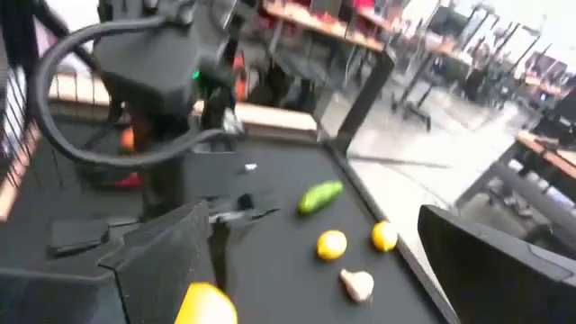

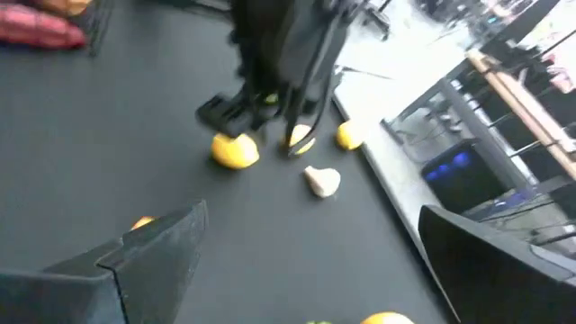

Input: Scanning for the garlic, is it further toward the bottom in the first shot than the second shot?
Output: yes
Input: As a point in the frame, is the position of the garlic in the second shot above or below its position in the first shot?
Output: above
